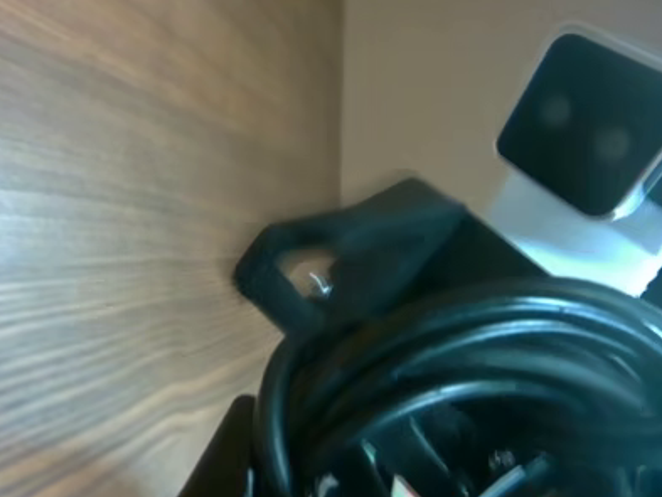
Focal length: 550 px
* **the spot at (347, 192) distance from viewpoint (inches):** 37
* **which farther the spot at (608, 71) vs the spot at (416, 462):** spot at (608, 71)
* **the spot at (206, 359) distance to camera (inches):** 19
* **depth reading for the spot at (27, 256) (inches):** 11
